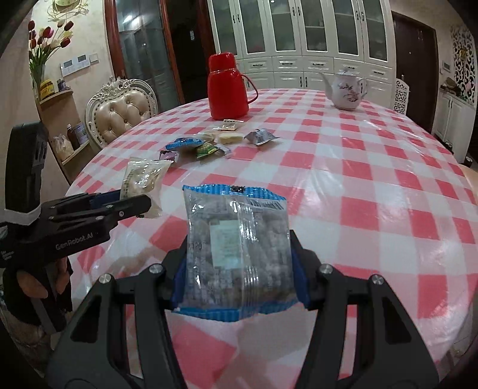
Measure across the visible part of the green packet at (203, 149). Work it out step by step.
Actual size ≈ 4.1 cm
Opposite edges: (196, 152), (214, 145)
Size in the image = √((214 - 196)² + (152 - 145)²) = 19 px
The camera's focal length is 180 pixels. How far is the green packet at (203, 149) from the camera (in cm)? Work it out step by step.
Depth = focal length · actual size / size in the image = 180 · 4.1 / 19 = 38.8 cm
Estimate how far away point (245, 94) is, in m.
0.574
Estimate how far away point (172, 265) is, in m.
0.077
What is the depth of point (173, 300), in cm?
6.0
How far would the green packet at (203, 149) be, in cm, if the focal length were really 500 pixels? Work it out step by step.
Depth = focal length · actual size / size in the image = 500 · 4.1 / 19 = 107.9 cm
